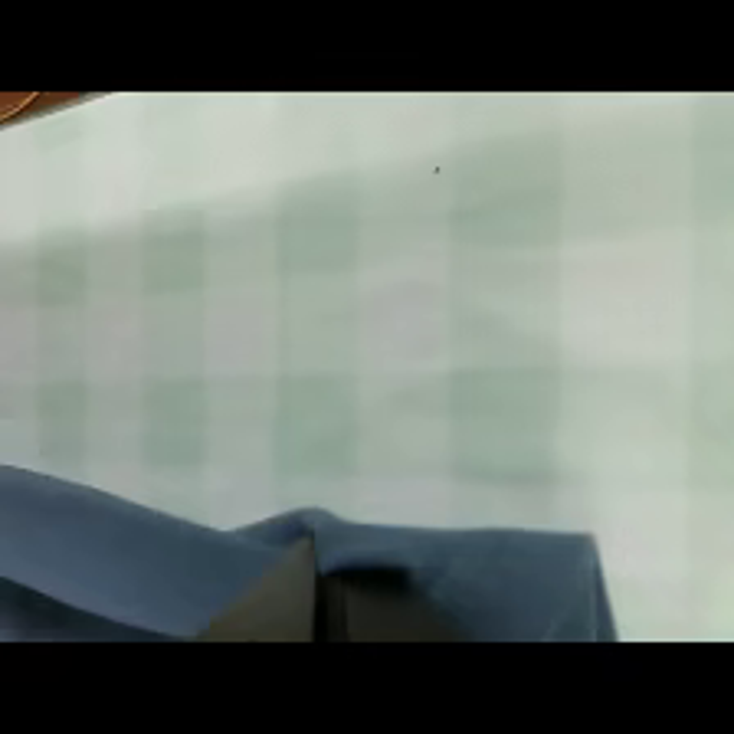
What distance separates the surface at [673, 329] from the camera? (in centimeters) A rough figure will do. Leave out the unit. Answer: 24
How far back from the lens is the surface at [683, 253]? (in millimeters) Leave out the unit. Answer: 235
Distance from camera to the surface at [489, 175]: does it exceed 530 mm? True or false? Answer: false
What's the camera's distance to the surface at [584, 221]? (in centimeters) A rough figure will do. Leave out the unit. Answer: 25
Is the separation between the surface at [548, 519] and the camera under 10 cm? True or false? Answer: false
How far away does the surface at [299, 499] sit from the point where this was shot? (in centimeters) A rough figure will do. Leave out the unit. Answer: 31
